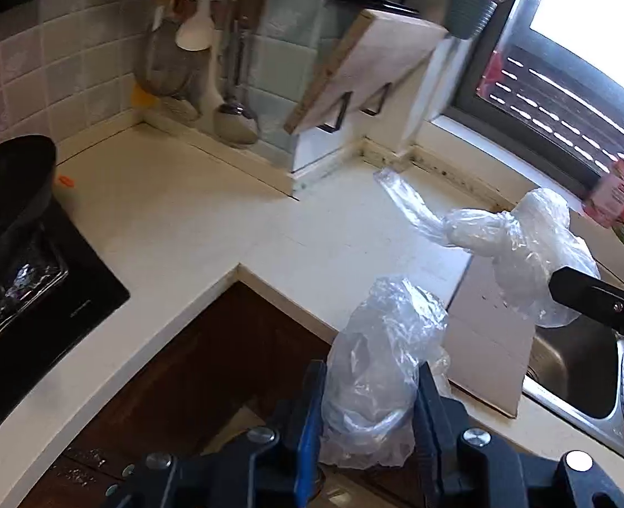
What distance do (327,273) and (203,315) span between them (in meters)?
0.21

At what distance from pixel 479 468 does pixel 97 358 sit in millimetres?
467

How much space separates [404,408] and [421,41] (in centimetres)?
61.3

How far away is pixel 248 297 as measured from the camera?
601mm

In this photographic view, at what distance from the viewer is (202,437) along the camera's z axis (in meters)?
0.84

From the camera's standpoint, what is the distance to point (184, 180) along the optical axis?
24.99 inches

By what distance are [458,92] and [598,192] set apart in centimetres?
46.2

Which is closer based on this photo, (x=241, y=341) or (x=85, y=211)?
(x=85, y=211)

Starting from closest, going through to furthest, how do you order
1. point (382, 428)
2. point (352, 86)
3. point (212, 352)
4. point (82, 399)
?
point (382, 428) < point (82, 399) < point (352, 86) < point (212, 352)

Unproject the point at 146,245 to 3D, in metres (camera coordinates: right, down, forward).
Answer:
(-0.271, -0.019, 0.517)

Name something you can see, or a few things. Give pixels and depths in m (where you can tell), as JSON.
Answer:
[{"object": "crumpled clear plastic bag", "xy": [381, 354]}, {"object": "white L-shaped counter", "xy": [185, 220], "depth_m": 0.566}]

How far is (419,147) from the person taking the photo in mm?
821

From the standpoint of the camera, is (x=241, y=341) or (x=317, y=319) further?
(x=241, y=341)

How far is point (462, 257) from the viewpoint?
2.073 feet

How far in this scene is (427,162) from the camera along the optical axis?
2.695 feet

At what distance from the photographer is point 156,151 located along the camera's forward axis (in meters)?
0.69

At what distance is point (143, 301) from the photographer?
450 mm

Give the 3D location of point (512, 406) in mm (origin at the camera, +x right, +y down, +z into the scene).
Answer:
(302, 231, 422)
